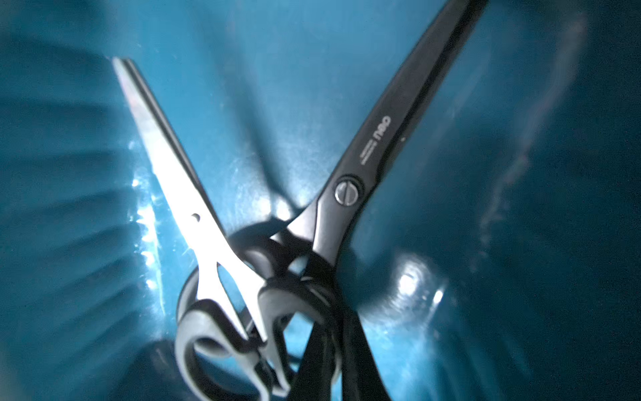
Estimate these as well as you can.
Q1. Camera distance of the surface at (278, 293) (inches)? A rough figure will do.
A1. 3

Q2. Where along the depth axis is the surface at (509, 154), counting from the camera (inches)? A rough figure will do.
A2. 3

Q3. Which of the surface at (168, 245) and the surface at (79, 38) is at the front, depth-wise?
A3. surface at (79, 38)

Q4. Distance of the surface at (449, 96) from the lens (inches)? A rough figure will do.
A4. 3

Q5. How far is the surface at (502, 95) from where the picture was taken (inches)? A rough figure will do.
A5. 3

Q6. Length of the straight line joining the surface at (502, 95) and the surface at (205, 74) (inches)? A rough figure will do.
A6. 4

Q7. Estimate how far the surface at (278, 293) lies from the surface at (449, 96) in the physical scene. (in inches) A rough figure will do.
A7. 3

